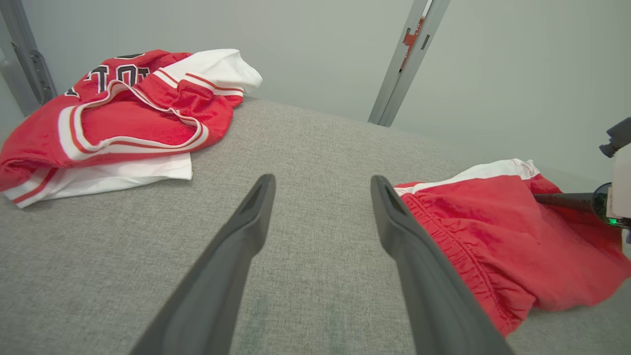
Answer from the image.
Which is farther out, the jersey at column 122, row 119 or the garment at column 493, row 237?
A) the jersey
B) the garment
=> A) the jersey
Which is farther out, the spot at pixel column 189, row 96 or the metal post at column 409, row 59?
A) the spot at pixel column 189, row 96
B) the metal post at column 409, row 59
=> B) the metal post at column 409, row 59
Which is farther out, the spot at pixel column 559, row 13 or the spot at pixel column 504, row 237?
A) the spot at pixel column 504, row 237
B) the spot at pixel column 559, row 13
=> B) the spot at pixel column 559, row 13
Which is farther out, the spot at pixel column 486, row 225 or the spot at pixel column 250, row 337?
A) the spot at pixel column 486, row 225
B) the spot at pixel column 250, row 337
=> A) the spot at pixel column 486, row 225
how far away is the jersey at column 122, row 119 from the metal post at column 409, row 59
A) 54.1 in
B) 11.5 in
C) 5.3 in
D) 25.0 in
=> D) 25.0 in
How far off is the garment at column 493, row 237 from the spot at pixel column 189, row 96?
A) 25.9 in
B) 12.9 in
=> B) 12.9 in
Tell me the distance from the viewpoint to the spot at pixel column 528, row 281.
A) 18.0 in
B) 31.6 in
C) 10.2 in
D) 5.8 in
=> D) 5.8 in
